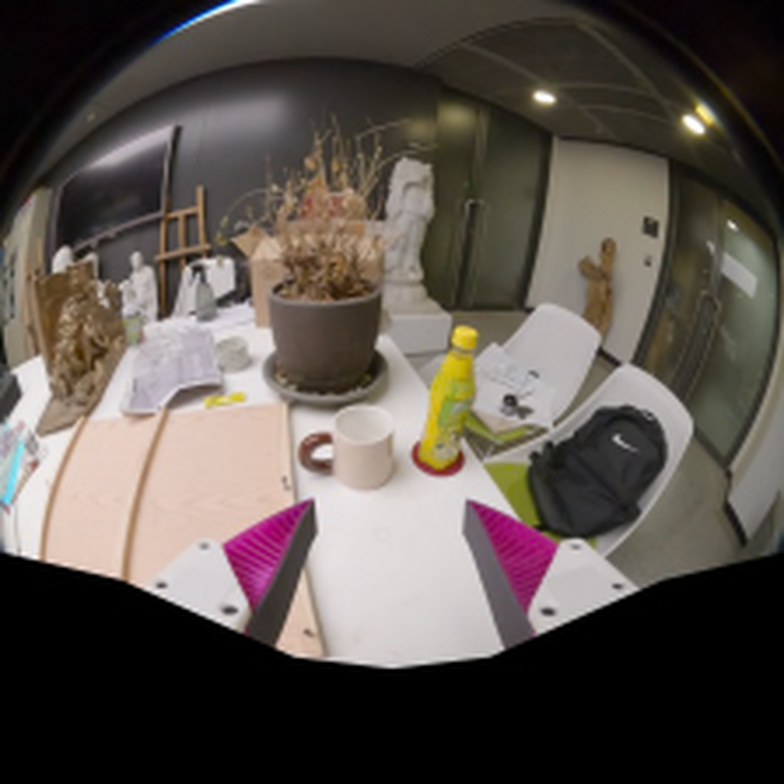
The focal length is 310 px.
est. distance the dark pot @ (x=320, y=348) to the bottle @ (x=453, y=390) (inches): 10.1
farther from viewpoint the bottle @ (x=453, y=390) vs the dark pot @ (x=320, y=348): dark pot
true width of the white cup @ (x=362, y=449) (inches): 4.9
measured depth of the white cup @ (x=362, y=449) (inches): 15.4
